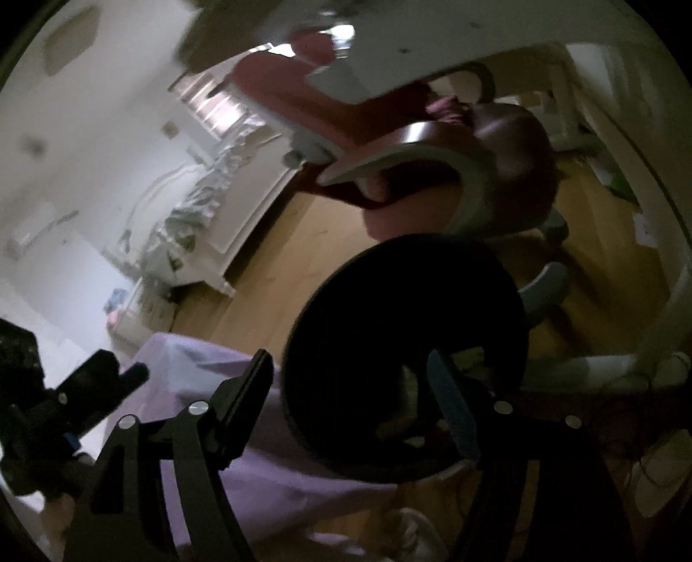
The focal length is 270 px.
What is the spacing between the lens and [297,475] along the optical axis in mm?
305

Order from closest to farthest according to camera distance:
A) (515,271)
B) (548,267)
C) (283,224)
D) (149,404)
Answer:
(149,404)
(548,267)
(515,271)
(283,224)

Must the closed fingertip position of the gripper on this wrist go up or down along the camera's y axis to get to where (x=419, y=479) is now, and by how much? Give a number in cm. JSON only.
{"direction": "down", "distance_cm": 11.5}

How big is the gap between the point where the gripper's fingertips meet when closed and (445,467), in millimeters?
127

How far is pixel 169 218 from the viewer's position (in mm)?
1444

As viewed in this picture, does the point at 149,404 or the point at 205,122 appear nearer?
the point at 149,404

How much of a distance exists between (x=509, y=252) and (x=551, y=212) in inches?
7.38

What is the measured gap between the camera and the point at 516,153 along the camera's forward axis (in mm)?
334

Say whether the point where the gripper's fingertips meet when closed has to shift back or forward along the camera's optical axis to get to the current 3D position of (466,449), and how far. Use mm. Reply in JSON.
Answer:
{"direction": "back", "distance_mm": 58}

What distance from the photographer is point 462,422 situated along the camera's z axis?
8.0 cm

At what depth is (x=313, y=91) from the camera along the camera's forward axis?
307 mm

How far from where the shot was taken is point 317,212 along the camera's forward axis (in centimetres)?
171.4

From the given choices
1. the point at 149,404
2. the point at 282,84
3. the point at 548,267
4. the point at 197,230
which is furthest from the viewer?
the point at 197,230

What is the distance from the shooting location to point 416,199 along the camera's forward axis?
15.89 inches

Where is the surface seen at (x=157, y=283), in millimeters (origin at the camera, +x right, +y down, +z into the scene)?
(-2268, -60, 2600)

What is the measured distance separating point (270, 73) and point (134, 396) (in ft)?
1.929

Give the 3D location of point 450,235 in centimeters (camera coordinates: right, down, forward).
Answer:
(11.5, -6.0, 28.3)

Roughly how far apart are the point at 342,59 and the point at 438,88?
2409 mm

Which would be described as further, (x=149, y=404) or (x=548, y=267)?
(x=548, y=267)

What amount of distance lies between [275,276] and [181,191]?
280.7cm

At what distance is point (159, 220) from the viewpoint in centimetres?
284.8

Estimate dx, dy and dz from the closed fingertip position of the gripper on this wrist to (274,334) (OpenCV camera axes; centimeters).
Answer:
(-34.8, 17.9, 109.3)

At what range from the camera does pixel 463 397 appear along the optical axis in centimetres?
8.4

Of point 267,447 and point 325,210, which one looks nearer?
point 267,447

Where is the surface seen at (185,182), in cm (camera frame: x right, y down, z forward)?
(-235.7, -154.1, 314.2)

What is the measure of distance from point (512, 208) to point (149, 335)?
3055 millimetres

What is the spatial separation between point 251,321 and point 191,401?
1223 millimetres
